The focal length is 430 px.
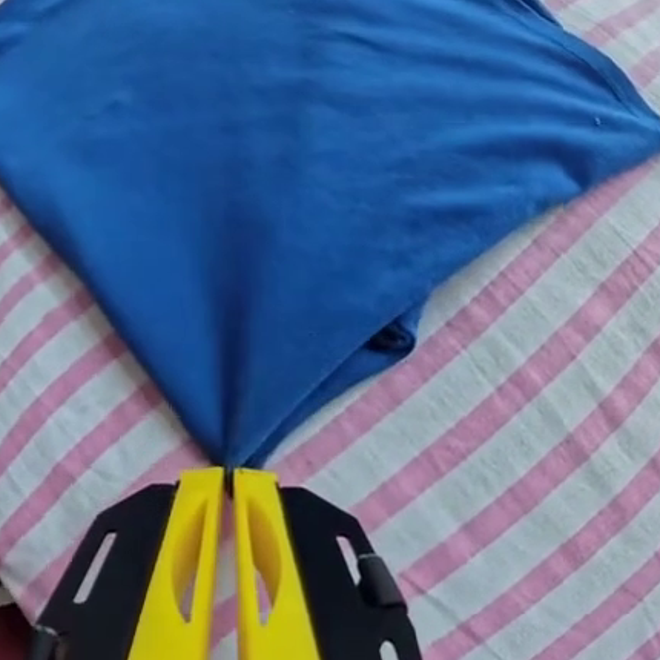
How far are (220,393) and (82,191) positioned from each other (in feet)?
0.470

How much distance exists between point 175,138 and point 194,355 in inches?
4.76

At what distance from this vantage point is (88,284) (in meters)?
0.193

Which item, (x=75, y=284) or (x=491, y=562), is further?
(x=75, y=284)

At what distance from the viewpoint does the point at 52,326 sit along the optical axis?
7.71 inches

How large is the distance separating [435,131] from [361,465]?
0.158 m

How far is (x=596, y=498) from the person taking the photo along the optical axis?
15.9 cm

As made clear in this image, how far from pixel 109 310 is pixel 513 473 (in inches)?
7.59

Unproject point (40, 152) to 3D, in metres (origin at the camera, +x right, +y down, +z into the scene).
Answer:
(-0.167, -0.125, 0.227)

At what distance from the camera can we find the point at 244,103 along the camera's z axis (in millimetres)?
216

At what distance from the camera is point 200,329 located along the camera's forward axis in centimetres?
18.4

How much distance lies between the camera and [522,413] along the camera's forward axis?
17.3cm

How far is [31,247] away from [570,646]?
341mm

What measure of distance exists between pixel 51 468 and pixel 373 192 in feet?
0.663

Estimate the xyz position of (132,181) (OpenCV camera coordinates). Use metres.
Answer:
(-0.097, -0.083, 0.211)

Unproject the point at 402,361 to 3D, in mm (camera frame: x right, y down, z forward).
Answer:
(31, 12, 185)

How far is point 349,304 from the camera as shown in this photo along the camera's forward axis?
0.182m

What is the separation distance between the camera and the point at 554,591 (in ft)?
0.488

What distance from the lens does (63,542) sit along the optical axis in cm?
16.3

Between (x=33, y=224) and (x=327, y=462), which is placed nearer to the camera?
(x=327, y=462)
